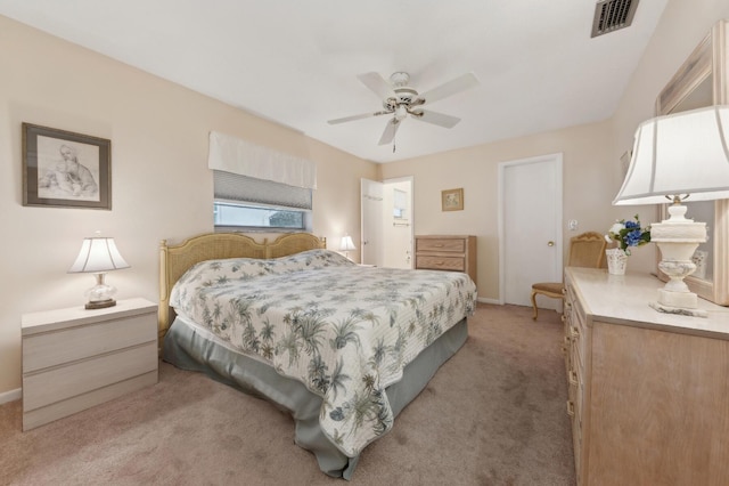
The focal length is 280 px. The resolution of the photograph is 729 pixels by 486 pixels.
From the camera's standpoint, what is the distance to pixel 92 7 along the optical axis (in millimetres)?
1796

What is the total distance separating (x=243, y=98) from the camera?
296cm

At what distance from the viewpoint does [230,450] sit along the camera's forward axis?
144 cm

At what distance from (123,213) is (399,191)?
498cm

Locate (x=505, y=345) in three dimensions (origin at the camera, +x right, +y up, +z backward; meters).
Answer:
(1.41, -1.02, -2.76)

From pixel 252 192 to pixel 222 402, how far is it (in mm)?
2314

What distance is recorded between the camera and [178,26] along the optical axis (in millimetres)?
1954

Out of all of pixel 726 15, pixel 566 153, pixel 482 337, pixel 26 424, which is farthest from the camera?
pixel 566 153

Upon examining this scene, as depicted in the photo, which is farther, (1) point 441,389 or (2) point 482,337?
(2) point 482,337

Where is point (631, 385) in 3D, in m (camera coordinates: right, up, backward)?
(0.89, -0.47, -0.92)

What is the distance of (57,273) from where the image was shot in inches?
80.4

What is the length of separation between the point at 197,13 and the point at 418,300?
2.43 m

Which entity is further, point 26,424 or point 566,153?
point 566,153

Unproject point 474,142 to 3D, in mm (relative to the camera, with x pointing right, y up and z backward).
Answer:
(1704, 1563, -4273)

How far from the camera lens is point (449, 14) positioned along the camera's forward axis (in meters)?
1.82

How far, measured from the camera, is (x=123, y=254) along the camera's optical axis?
236 centimetres

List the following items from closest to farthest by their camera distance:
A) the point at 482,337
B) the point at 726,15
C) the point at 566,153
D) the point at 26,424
the point at 726,15
the point at 26,424
the point at 482,337
the point at 566,153

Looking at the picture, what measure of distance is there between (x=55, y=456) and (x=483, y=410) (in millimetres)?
2364

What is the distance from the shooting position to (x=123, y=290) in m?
2.34

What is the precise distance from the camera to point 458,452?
1.42 m

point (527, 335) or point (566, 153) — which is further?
point (566, 153)

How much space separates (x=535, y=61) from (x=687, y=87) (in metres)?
1.22

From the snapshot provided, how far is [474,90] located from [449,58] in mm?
647
